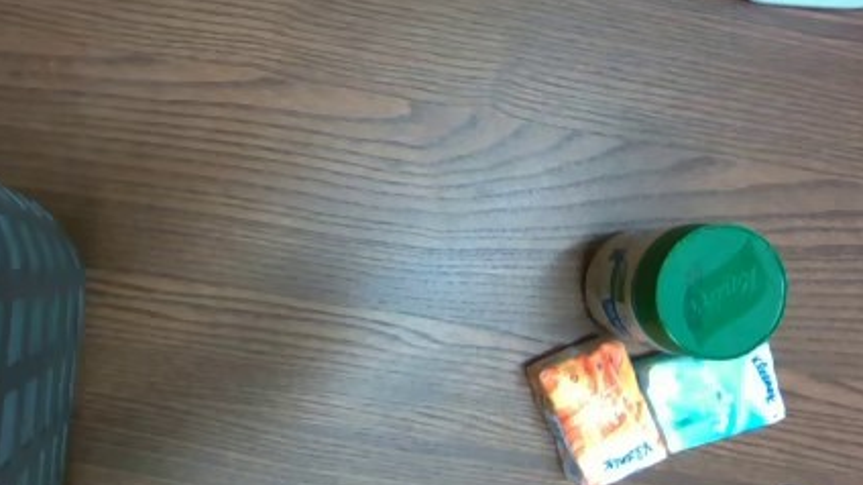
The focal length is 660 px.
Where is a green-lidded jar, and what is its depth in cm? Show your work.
Pixel: (686, 284)
Edge pixels: (585, 291), (786, 291)
Apparent span = 786 - 585 = 201 px
Physical span ≈ 9.8 cm
Depth = focal length * physical span / apparent span = 660 * 9.8 / 201 = 32.2 cm
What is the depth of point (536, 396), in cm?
39.2
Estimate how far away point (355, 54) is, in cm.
37.7
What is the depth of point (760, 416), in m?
0.371
